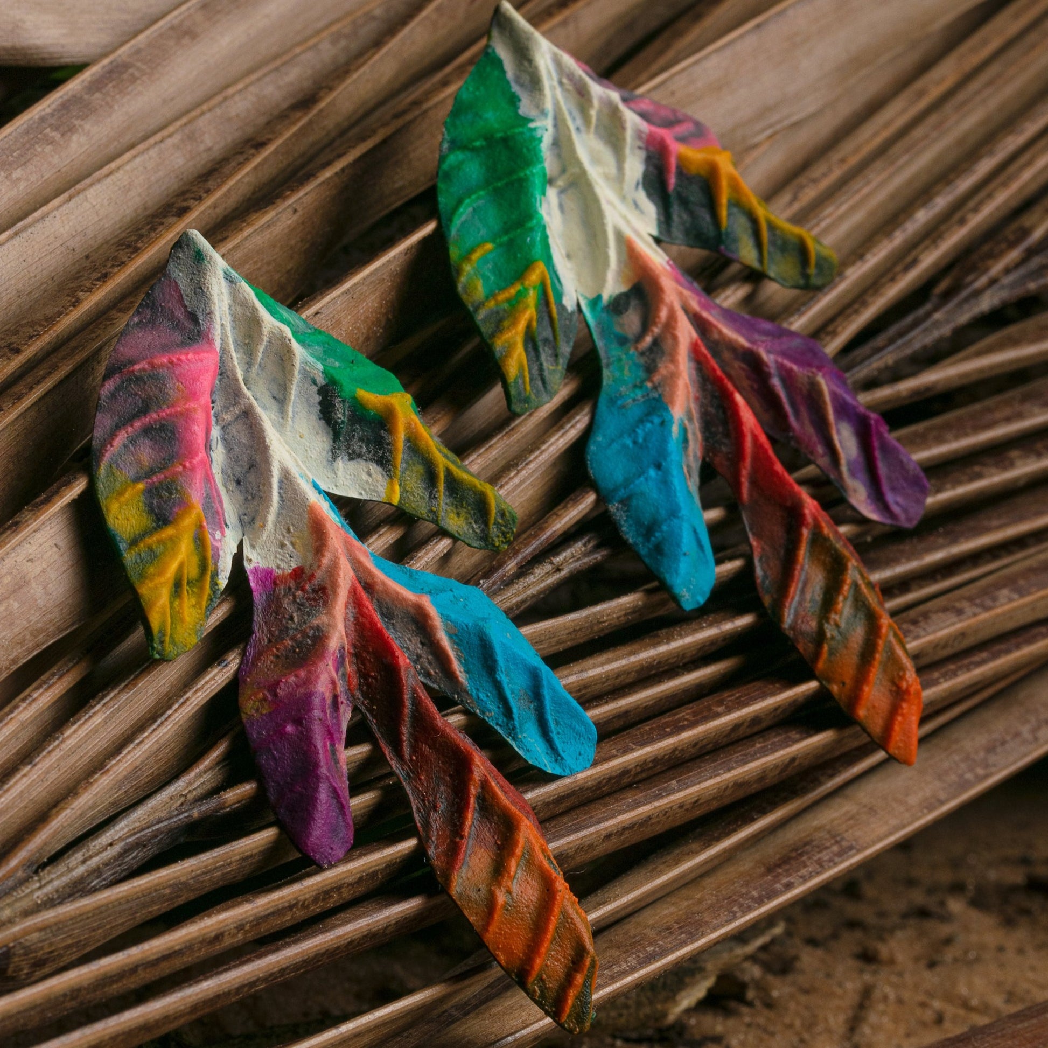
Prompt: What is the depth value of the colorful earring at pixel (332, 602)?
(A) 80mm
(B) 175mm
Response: (B) 175mm

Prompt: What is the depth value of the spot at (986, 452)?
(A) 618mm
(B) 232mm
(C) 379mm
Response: (B) 232mm

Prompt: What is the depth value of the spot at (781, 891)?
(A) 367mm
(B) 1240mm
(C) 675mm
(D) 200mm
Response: (D) 200mm

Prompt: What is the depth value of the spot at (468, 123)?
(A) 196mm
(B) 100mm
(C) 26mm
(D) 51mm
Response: (A) 196mm

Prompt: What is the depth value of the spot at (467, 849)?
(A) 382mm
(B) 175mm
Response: (B) 175mm

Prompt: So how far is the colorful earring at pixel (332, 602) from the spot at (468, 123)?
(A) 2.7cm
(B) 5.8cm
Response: (B) 5.8cm

